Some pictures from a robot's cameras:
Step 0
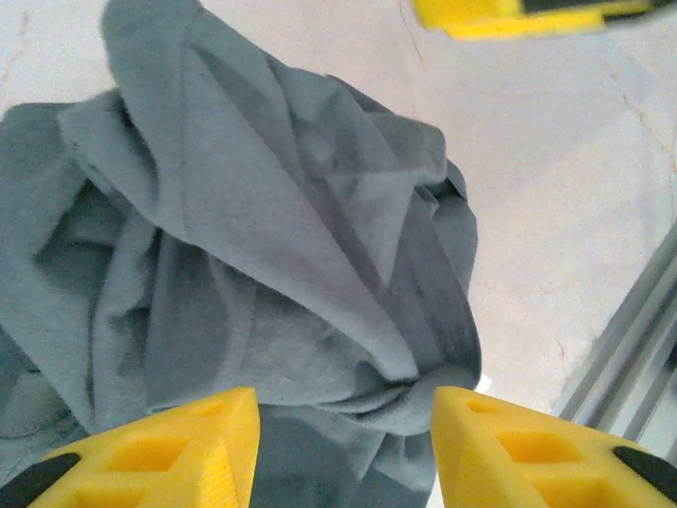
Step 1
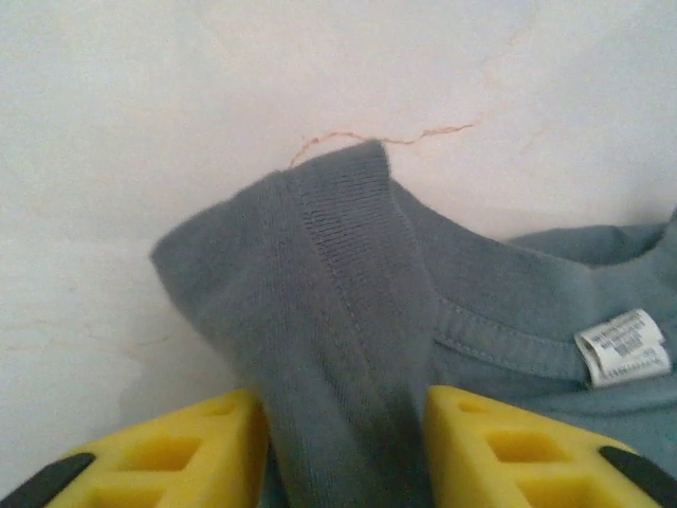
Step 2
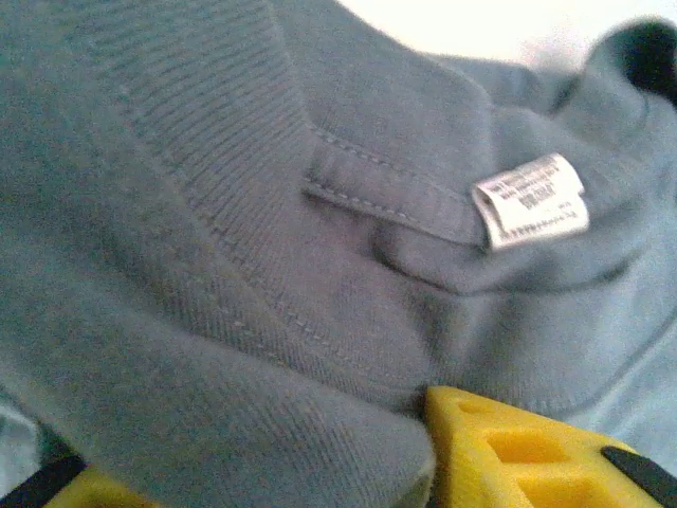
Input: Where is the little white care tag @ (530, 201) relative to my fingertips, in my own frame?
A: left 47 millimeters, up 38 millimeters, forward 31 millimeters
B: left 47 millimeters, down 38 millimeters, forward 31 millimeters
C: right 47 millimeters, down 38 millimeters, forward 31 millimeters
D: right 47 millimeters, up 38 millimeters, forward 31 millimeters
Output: D
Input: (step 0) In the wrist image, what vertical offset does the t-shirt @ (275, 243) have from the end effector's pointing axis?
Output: Up 18 millimeters.
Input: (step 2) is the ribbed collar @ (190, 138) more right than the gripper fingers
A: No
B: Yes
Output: A
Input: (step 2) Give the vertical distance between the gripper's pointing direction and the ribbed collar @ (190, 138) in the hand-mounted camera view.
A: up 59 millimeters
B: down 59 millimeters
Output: A
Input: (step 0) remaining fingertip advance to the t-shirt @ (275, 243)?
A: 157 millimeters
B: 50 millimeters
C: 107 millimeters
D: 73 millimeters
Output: B
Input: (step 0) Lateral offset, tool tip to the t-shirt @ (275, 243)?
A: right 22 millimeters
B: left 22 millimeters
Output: B
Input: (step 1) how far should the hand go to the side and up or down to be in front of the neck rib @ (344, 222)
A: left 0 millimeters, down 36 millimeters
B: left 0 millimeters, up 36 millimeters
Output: B
